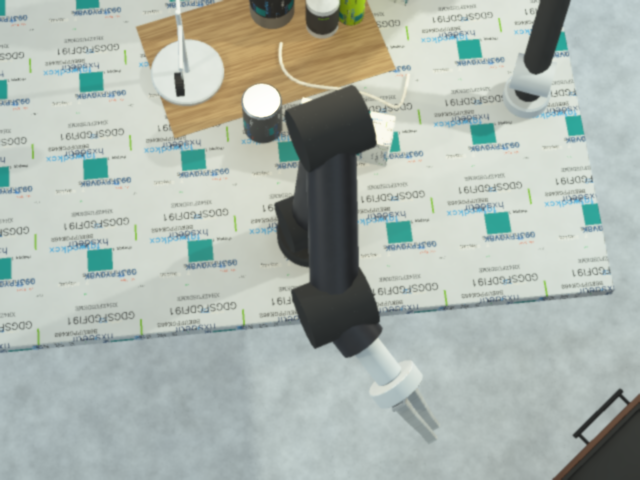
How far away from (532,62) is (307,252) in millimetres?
537

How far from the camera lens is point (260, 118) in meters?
2.488

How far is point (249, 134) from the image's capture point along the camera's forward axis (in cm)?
256.9

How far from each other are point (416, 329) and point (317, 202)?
4.414 ft

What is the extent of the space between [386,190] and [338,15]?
359 mm

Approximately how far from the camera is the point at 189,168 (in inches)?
101.14

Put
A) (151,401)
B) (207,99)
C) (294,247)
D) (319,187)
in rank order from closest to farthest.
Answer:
(319,187) < (294,247) < (207,99) < (151,401)

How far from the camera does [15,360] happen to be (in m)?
3.226

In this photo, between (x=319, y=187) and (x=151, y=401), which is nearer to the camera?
(x=319, y=187)

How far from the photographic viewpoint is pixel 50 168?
256.6 centimetres

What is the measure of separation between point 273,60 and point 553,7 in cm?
56.1

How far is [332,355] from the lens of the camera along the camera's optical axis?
3.238m

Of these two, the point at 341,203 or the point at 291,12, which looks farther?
the point at 291,12

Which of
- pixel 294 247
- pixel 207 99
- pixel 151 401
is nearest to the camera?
pixel 294 247

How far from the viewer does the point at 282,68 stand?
2640 millimetres

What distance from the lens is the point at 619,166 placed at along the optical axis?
11.239 ft

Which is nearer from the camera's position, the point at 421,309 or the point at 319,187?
the point at 319,187

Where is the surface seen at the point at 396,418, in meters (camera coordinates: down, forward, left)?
(0.415, 3.184, -0.178)

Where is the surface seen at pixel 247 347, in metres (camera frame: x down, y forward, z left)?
(0.255, 3.243, 0.172)

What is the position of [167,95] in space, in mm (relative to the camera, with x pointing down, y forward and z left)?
(-275, 2607, 290)

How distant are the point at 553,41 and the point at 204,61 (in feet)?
2.183

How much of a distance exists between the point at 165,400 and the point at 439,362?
650 mm

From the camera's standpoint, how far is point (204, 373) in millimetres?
3219
